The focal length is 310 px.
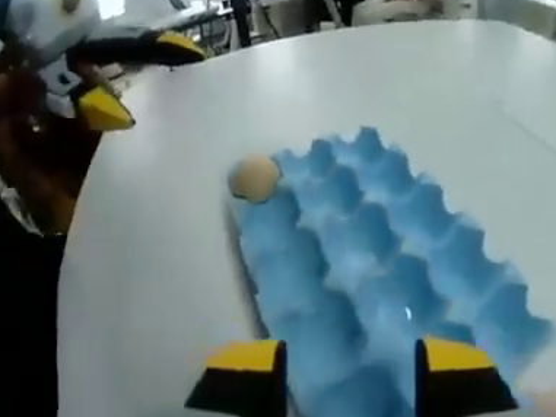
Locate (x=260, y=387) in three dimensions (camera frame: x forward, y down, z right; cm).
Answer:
(7.8, 5.1, -0.8)

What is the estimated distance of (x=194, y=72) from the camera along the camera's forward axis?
61.9cm

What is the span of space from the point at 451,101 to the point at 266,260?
0.329 m

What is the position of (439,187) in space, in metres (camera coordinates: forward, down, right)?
(0.196, -0.015, 0.114)

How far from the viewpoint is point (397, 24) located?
67.3cm

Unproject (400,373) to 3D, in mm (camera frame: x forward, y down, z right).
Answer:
(124, 81, 54)

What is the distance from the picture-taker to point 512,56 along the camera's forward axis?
1.466 ft

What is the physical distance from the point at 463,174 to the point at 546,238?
10.1 cm

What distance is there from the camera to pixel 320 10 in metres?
2.020

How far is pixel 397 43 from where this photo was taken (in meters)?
0.546

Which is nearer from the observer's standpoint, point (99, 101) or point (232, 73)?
point (99, 101)

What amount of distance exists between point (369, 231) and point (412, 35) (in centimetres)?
61.3

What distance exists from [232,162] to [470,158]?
252mm

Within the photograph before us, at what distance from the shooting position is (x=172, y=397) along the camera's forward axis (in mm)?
171

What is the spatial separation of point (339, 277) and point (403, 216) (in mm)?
71

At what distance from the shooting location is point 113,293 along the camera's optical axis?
242 millimetres

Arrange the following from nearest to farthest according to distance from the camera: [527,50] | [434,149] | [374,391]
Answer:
[374,391] < [434,149] < [527,50]

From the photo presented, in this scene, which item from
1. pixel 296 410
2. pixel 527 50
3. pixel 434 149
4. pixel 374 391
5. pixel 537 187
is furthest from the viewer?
pixel 527 50

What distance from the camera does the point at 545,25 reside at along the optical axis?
164.3 centimetres

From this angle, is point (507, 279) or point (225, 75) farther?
point (225, 75)

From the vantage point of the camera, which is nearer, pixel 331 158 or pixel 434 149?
pixel 331 158

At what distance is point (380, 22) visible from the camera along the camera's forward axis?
1.810m

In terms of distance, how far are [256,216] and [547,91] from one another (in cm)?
50.4
